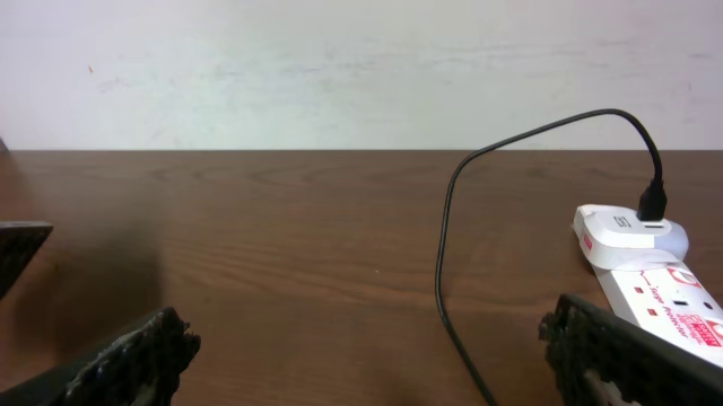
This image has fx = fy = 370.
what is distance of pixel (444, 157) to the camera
Maybe 22 in.
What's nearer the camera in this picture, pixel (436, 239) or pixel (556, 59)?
That would be pixel (436, 239).
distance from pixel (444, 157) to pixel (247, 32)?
The distance is about 14 in.
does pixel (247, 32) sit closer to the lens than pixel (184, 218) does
No.
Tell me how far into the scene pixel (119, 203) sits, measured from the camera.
It's roughly 22 in from the lens.
